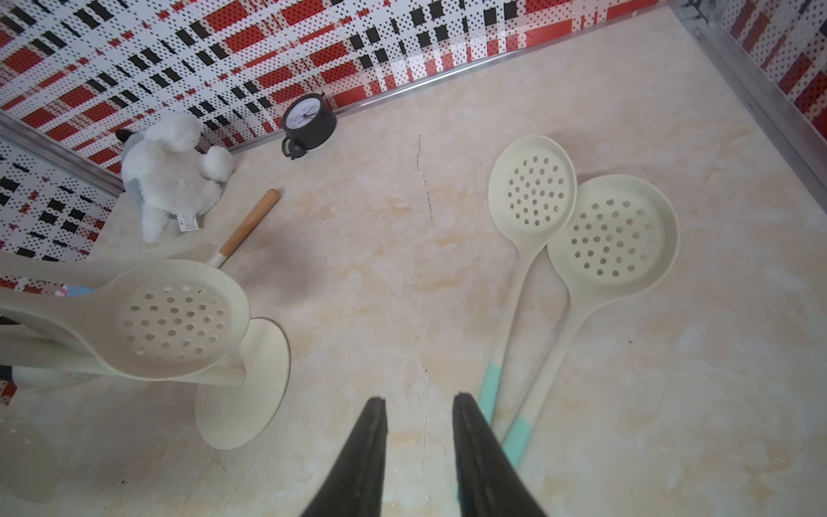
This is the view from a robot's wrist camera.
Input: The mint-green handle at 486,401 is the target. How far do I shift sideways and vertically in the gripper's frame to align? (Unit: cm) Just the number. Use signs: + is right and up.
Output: (+6.3, -14.3)
